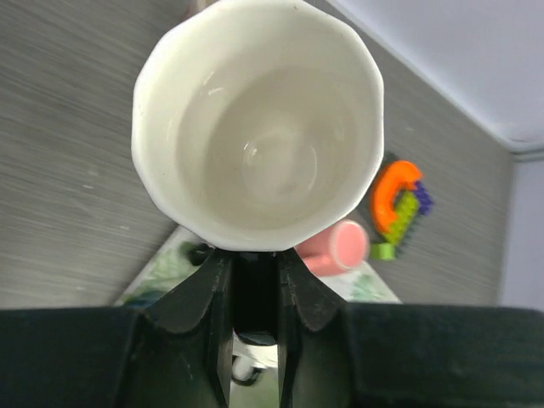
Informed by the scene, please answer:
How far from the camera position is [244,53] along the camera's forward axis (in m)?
0.127

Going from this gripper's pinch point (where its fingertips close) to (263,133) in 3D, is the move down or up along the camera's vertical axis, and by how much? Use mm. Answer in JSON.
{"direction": "up", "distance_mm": 47}

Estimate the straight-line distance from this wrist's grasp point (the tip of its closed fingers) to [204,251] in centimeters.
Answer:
27.3

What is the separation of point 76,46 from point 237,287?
0.379m

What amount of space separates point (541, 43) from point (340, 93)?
0.649m

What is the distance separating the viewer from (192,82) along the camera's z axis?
12.6 cm

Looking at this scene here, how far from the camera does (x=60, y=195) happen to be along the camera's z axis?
13.89 inches

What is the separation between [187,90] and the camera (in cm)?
12.6

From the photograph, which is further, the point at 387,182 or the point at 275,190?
the point at 387,182

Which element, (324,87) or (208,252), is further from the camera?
(208,252)

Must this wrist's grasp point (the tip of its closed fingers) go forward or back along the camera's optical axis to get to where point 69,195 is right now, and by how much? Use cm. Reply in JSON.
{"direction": "forward", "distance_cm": 20.8}

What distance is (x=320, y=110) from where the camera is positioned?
133mm

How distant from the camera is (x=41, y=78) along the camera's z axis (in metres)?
0.348

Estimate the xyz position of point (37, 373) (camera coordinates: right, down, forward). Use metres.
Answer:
(-0.019, 0.014, 0.029)

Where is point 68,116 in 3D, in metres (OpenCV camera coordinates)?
(-0.204, -0.087, 0.359)

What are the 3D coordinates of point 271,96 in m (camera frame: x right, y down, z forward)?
(0.000, -0.040, 0.138)

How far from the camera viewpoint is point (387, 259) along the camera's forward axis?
0.616 m

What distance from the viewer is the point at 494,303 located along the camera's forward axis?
2.648 ft

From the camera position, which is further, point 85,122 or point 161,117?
point 85,122

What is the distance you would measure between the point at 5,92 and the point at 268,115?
0.318 m

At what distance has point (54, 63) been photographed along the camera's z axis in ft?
1.164

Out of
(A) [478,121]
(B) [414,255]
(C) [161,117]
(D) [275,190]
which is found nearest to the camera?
(C) [161,117]

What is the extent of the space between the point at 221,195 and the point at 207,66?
4.6 cm

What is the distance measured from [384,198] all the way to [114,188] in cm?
39.7

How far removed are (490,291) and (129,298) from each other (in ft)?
2.469

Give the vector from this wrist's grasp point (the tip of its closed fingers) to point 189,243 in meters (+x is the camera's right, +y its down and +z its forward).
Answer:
(-0.088, 0.027, 0.269)

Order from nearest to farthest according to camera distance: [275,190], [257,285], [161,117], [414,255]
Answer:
[257,285] < [161,117] < [275,190] < [414,255]
